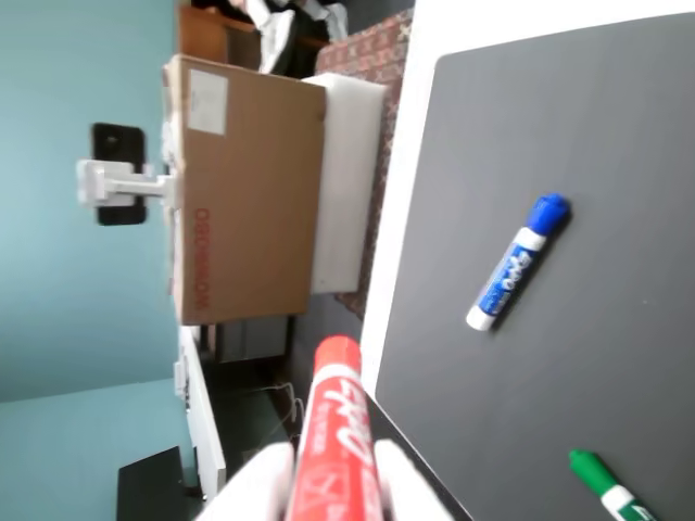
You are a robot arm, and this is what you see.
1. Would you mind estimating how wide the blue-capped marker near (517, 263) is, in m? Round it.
0.02 metres
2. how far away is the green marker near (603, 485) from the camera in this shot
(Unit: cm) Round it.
23 centimetres
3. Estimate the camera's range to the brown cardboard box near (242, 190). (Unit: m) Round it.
0.64 metres
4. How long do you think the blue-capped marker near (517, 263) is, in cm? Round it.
13 centimetres
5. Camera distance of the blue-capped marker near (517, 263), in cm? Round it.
28 centimetres
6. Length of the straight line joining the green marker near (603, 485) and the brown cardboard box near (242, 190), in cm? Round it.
59 centimetres
